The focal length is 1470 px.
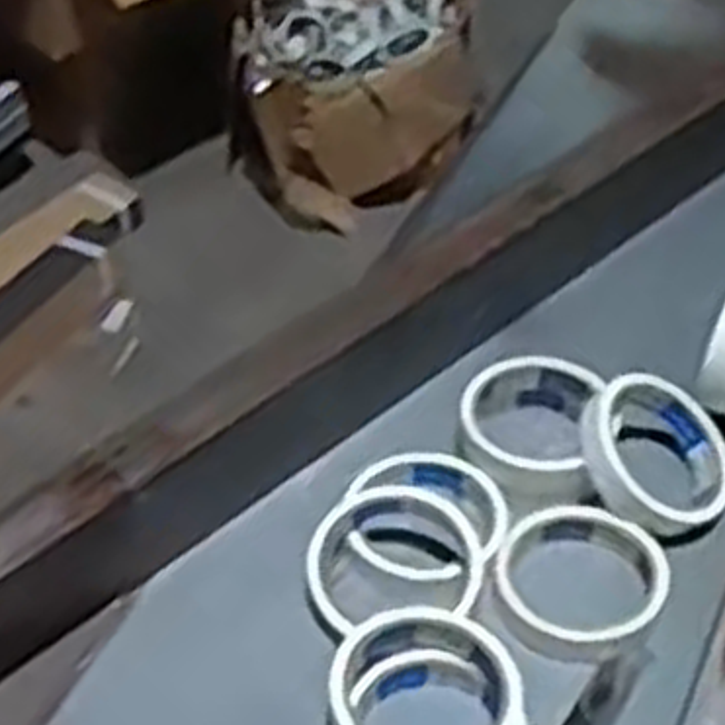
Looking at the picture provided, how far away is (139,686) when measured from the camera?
2.398ft

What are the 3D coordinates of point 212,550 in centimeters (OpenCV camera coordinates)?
(-8.0, 9.9, 77.7)

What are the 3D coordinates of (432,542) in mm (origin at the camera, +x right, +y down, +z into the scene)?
(36, 93, 771)

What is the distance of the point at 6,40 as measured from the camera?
1.682m

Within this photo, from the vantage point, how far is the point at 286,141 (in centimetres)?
180.5

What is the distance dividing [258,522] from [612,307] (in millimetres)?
308

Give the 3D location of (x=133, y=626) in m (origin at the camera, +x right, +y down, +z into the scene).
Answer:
(-0.115, 0.132, 0.739)

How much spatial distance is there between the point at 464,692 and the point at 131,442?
20.4cm

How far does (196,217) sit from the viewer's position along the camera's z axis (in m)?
1.843

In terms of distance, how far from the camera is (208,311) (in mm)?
1837

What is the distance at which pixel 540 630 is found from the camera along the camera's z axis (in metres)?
0.747

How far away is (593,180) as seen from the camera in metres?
0.894

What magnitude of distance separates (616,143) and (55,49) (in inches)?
39.45

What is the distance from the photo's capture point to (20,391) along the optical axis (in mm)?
1639

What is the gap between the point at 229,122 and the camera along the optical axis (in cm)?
187.9

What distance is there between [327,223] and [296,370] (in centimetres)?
109.3
